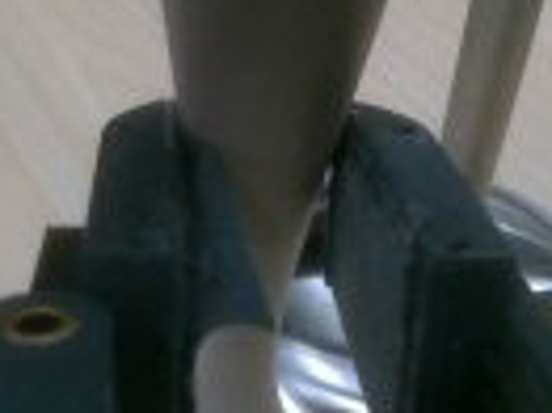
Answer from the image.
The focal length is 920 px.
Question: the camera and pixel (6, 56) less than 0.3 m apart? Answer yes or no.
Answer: No

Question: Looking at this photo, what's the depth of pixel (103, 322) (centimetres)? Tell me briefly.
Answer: The camera is separated from pixel (103, 322) by 7.0 cm.

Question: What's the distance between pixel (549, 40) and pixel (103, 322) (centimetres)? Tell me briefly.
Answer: The distance from pixel (549, 40) to pixel (103, 322) is 43.8 cm.

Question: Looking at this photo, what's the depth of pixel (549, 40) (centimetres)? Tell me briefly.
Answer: The depth of pixel (549, 40) is 47.1 cm.

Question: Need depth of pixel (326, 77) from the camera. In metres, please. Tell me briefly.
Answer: Pixel (326, 77) is at a depth of 0.086 m.

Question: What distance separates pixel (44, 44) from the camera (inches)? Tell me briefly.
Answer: The distance between the lens and pixel (44, 44) is 17.7 in.

